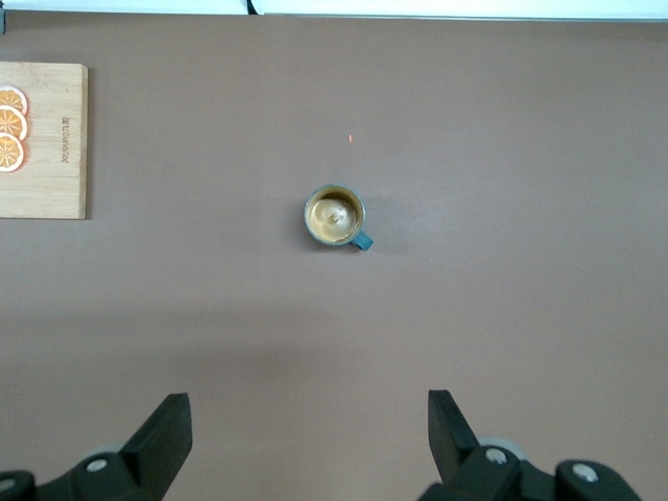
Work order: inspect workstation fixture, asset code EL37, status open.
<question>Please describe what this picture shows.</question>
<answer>The picture shows a blue-rimmed cup on a plain greyish-brown surface, with part of a light wooden board bearing orange slice designs at the left and two black gripper parts at the bottom.</answer>
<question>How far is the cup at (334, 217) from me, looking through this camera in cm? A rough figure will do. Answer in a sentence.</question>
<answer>It's 63 cm away.</answer>
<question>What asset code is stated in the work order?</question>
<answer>EL37</answer>
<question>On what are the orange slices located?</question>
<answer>The orange slices are on the light wooden board.</answer>
